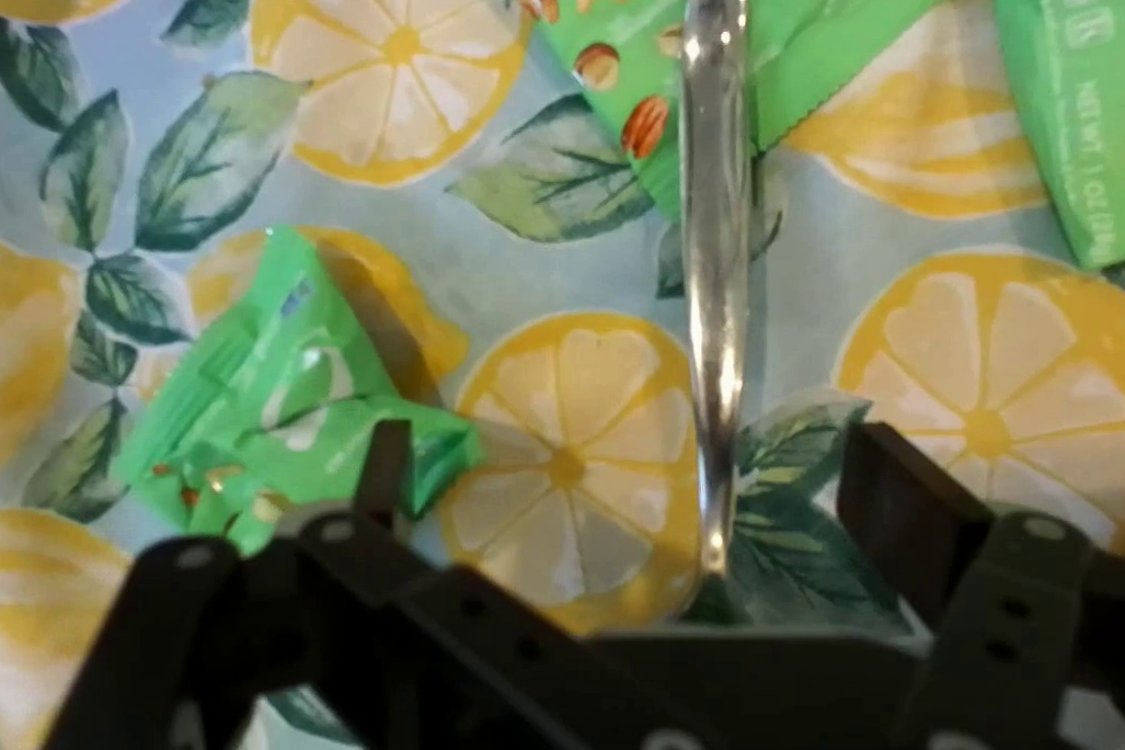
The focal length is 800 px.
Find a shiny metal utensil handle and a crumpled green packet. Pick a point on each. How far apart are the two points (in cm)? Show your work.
Shiny metal utensil handle: at (716, 247), depth ≈ 18.5 cm
Crumpled green packet: at (270, 409), depth ≈ 17.2 cm
Offset in the image plane ≈ 10.6 cm
Depth offset = 18.5 − 17.2 = 1.3 cm
Straight-line distance = √(offset in the image plane² + depth offset²) = √(10.6² + 1.3²) = 10.7 cm
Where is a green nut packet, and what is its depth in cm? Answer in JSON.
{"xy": [829, 37], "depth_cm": 19.0}
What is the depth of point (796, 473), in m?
0.193
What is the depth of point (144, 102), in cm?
22.1
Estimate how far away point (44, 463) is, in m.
0.214
